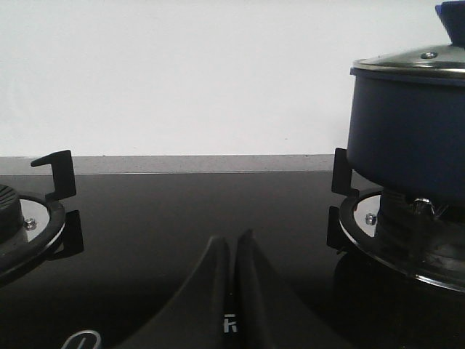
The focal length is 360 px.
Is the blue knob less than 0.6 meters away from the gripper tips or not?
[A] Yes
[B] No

[A] Yes

